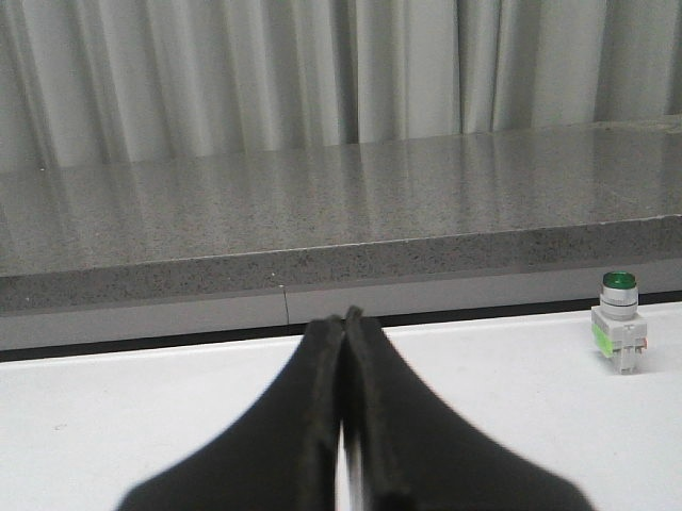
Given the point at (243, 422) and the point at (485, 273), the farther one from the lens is the point at (485, 273).
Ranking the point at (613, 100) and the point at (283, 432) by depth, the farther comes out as the point at (613, 100).
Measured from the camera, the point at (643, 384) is 42 cm away.
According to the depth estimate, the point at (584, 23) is 107 cm from the camera.
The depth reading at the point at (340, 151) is 105 cm.
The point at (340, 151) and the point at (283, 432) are 100 cm apart.
